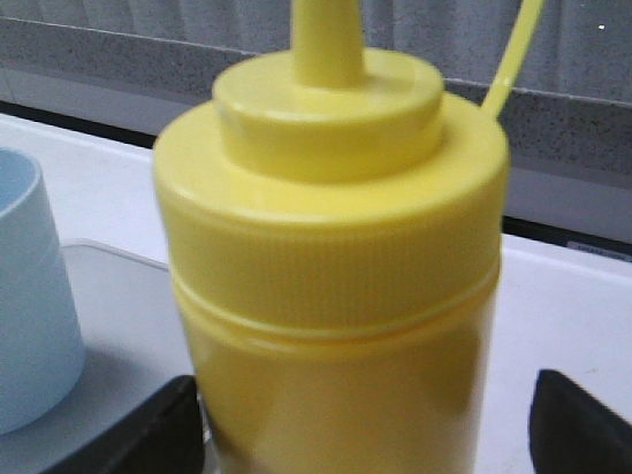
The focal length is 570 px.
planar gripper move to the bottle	Left 0.7 centimetres, up 4.3 centimetres
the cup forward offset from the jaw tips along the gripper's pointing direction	6.6 centimetres
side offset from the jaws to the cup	Left 11.2 centimetres
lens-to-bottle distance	7.8 centimetres
